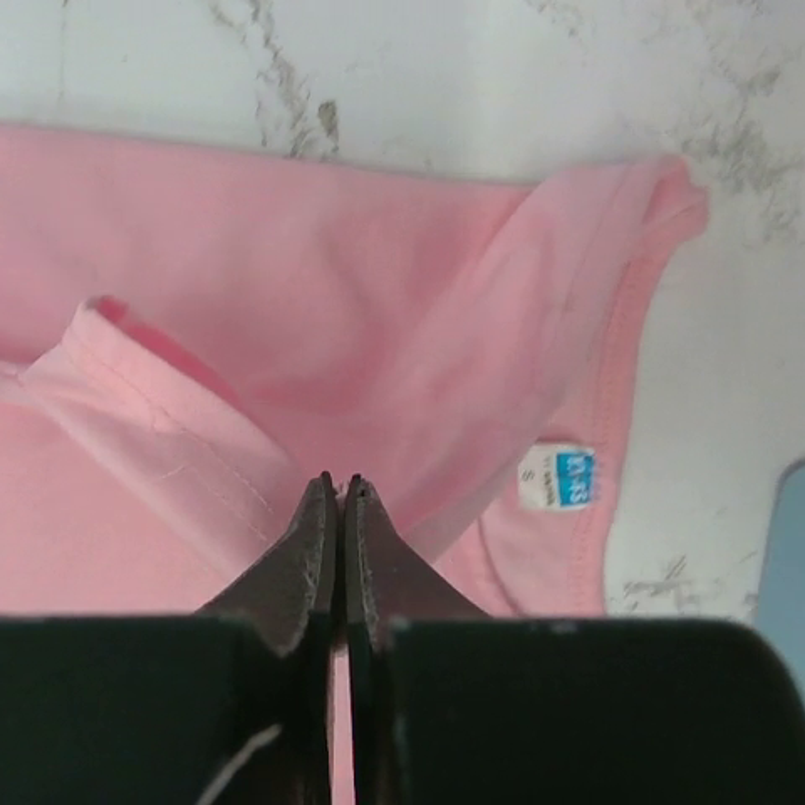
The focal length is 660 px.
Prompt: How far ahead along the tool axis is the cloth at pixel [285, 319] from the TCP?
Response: Around 11.1 cm

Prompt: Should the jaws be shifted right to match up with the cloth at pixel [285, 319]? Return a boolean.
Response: False

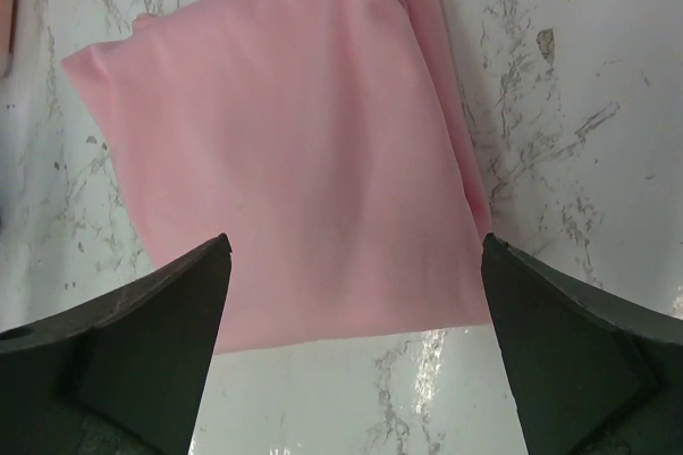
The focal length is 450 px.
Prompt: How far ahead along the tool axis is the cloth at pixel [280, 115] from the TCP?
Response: Around 8.8 cm

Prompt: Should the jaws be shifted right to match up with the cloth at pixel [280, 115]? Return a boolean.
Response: False

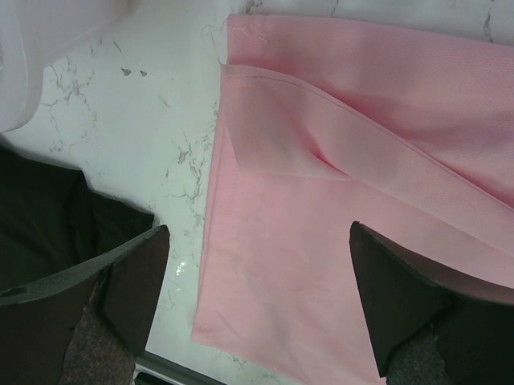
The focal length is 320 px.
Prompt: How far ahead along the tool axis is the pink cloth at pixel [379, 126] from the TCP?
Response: Around 5.9 cm

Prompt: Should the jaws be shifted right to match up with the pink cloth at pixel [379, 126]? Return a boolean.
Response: True

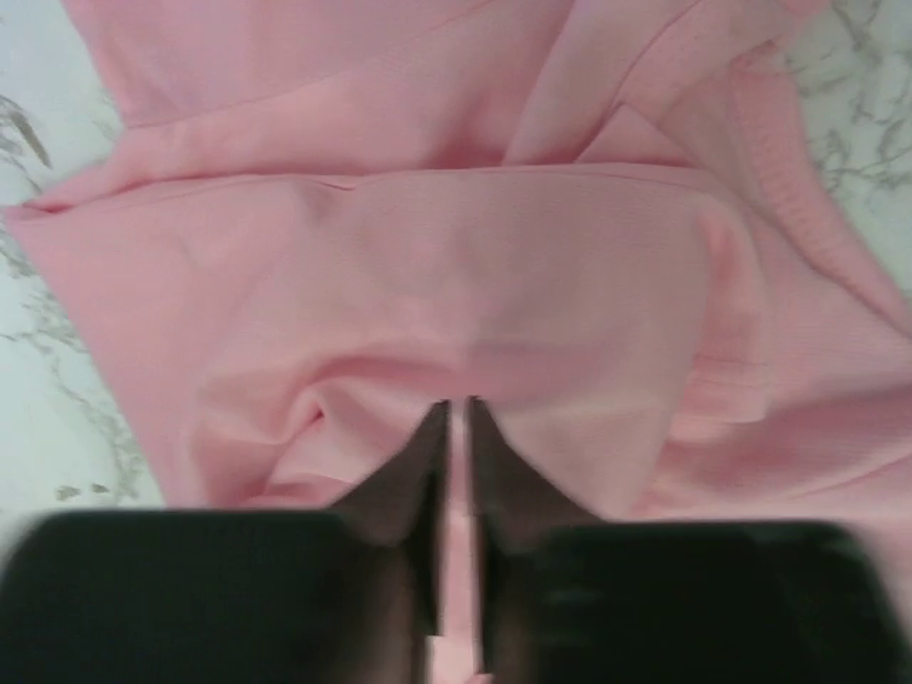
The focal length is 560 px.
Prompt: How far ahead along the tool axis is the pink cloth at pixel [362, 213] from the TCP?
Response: Around 5.0 cm

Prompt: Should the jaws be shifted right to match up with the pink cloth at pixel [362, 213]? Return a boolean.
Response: False

